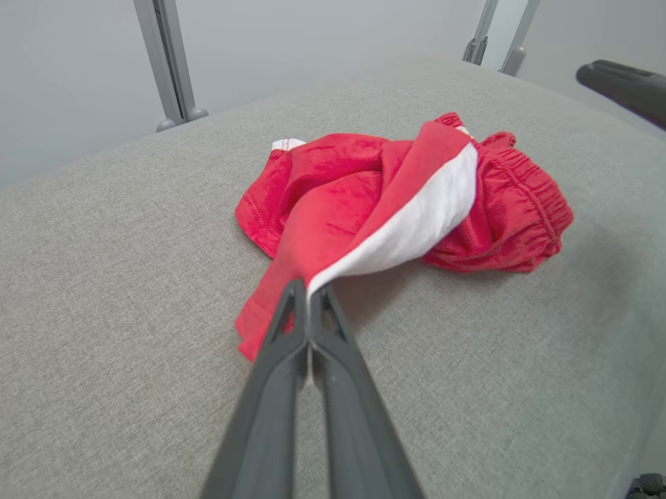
Report the depth value at the point at (565, 366). Give it in centimeters.
21.6 cm
Checking: how far is the point at (150, 348) from my camera right now in centimeters?
18.6 cm
Looking at this photo, what's the depth of the point at (234, 18) in centimeters?
62.9 cm
Measure the point at (80, 50) to the point at (234, 18), straight line. Give it in centimeters.
27.3 cm
